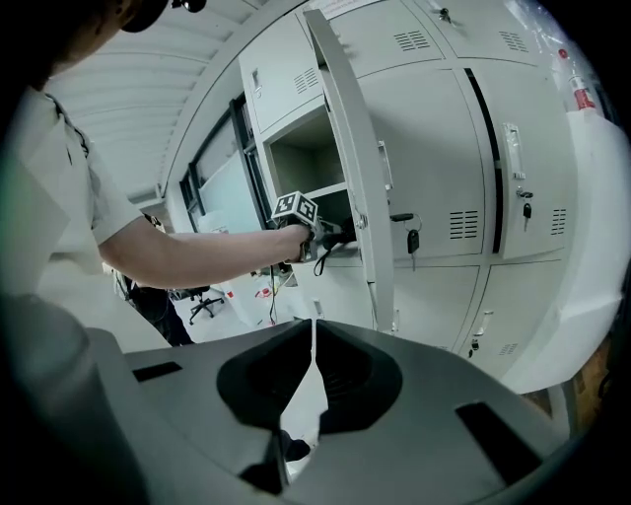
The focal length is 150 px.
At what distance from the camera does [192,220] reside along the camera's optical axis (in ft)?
9.755

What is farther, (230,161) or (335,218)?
(230,161)

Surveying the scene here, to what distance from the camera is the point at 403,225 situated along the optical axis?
0.313 m

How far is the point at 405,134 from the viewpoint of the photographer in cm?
23.3

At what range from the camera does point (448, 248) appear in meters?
0.279

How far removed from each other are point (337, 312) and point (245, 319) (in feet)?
4.972

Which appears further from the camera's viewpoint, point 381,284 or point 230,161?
point 230,161

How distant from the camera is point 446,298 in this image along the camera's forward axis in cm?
31.9

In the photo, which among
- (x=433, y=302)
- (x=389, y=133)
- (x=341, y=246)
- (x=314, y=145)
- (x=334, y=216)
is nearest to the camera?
(x=389, y=133)

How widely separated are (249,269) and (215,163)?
246.9 centimetres

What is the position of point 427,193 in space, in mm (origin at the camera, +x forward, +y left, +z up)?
(262, -238, 122)

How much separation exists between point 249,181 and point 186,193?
278.5cm

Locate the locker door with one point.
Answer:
[350,148]

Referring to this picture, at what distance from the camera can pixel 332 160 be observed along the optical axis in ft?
2.351

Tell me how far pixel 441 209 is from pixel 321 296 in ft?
1.538

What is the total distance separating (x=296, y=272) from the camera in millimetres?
576

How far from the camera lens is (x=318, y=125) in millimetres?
397

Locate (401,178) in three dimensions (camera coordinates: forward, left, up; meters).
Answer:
(0.276, -0.186, 0.158)

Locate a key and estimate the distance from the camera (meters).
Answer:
[411,241], 0.154 meters
